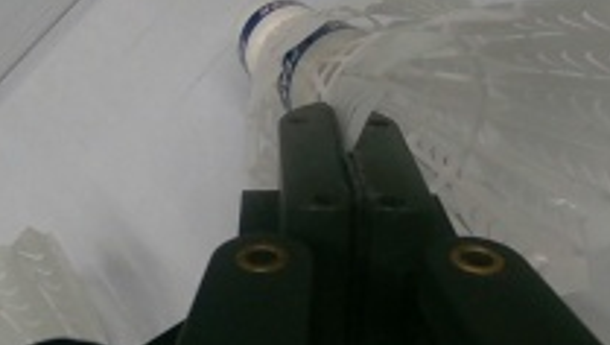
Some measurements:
The surface at (605, 138) — depth?
(a) 2.8 inches
(b) 5.0 inches
=> (b)
The surface at (80, 273) is how far from the camera?
(a) 10.8 inches
(b) 7.3 inches
(c) 15.9 inches
=> (b)
How far away does the surface at (91, 51) sit from the point where this was shot?
(a) 3.1 inches
(b) 8.5 inches
(c) 5.1 inches
(d) 1.8 inches
=> (b)
Need to know how much deeper the surface at (112, 229) is than the surface at (588, 308).
(a) 1.6 inches
(b) 1.0 inches
=> (a)
Give me the range from the camera to the surface at (523, 100).
(a) 5.1 inches
(b) 2.4 inches
(c) 23.7 inches
(d) 11.0 inches
=> (a)
How far away does the surface at (135, 197) sit from the point where this was shot?
(a) 14.5 inches
(b) 7.5 inches
=> (b)
Any idea how far the surface at (91, 51) is from the surface at (135, 197)?
(a) 2.4 inches
(b) 3.7 inches
=> (a)
Can you measure the surface at (80, 273) to the surface at (112, 229)?
=> 0.6 inches.
